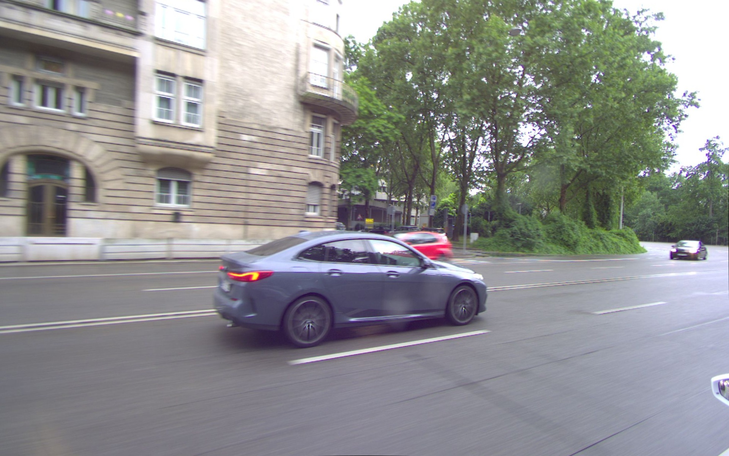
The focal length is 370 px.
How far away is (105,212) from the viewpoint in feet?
50.7

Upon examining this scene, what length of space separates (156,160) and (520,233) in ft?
85.0

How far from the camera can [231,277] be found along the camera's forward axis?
13.9 ft

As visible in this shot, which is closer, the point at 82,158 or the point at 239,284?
the point at 239,284

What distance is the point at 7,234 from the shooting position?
13.9 meters

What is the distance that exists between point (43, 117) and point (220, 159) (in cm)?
646

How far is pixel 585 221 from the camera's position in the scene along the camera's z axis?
42.0 meters

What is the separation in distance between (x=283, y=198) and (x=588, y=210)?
36697 mm

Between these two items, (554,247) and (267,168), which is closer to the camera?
(267,168)

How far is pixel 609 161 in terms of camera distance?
109 ft

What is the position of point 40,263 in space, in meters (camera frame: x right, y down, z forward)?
(-10.78, 1.05, 12.34)

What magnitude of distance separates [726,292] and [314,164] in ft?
55.0

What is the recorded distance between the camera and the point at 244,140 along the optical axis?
18.2 metres

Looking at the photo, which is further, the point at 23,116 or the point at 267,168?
the point at 267,168

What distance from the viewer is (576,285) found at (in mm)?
10440

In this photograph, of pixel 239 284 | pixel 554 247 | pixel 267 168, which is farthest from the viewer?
pixel 554 247

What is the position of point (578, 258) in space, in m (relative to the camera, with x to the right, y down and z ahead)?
(11.92, 1.54, 21.15)

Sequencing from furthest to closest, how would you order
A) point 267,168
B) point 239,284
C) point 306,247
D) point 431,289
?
point 267,168 > point 431,289 > point 306,247 > point 239,284

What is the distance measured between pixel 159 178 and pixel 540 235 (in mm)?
28538

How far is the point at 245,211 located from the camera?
18272mm

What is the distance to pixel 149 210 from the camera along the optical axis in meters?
16.3

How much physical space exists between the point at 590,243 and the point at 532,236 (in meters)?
7.87

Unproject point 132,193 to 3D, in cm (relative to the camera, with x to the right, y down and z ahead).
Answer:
(-999, -151, 1593)
